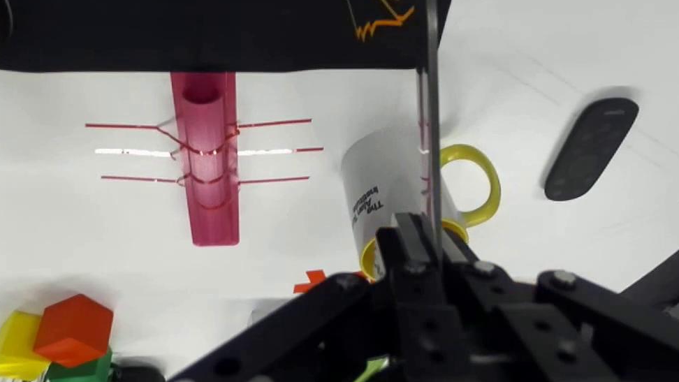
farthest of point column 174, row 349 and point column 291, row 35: Point column 174, row 349
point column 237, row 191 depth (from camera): 41.6 cm
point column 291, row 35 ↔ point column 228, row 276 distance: 28.8 cm
